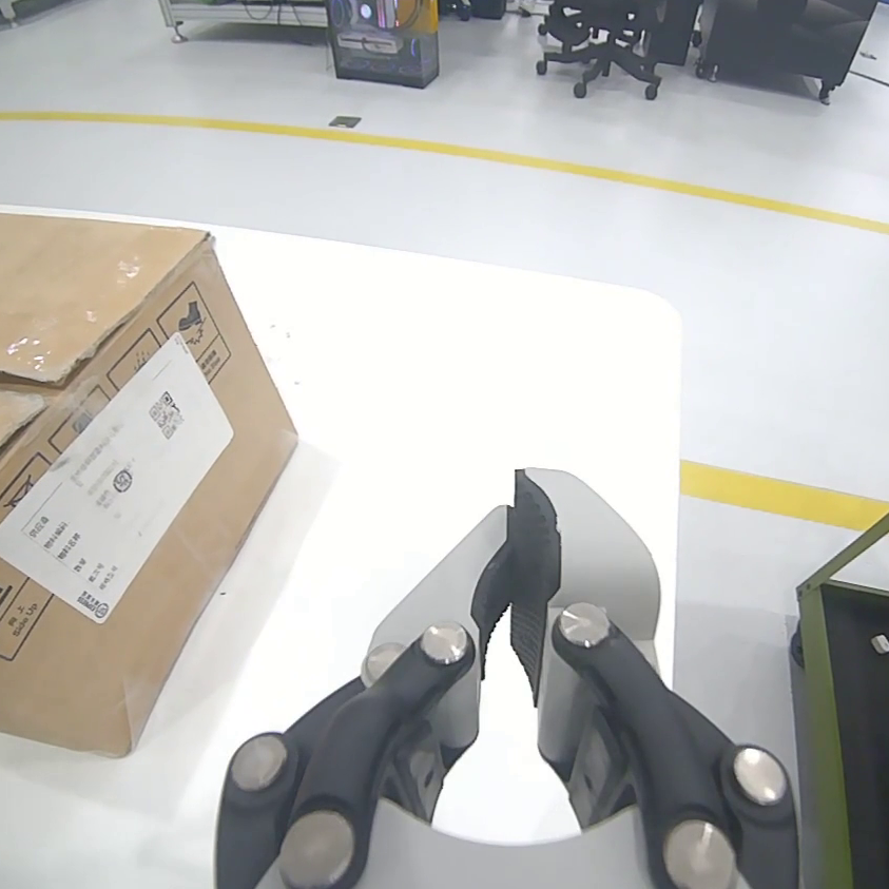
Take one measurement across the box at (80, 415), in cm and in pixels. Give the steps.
Real size ≈ 27.4 cm
Edges: (80, 220), (80, 749)
Size in the image = 749 - 220 = 529 px
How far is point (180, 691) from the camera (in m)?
0.29
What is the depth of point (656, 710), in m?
0.07
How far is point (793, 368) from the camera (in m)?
1.45
